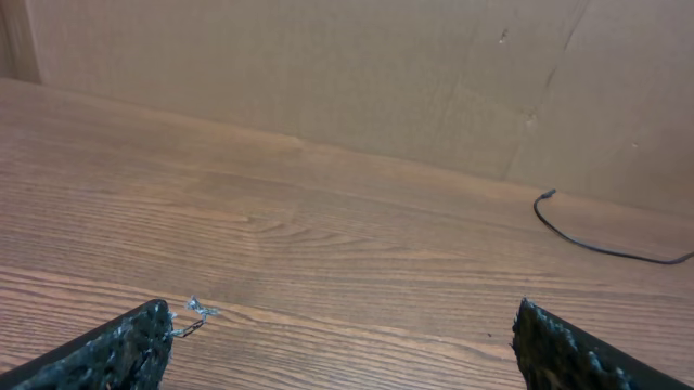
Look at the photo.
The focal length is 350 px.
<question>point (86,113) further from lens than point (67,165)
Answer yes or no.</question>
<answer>Yes</answer>
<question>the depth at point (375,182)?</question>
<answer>It's roughly 531 millimetres from the lens.</answer>
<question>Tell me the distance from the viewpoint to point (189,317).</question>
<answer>Roughly 272 millimetres from the viewpoint.</answer>
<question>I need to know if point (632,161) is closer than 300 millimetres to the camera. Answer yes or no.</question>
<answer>No</answer>
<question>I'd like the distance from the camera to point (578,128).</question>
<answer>Estimated at 599 millimetres.</answer>
